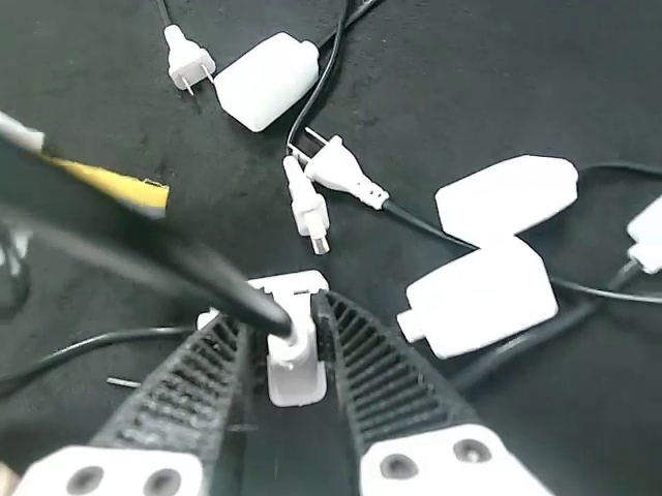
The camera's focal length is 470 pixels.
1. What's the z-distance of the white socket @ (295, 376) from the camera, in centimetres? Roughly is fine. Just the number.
12
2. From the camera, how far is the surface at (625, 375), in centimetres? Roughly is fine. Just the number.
18
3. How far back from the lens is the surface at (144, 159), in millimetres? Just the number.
247
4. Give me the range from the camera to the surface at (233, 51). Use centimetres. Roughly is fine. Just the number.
26
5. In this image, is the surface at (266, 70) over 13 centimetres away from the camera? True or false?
true
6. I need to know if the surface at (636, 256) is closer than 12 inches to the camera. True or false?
true
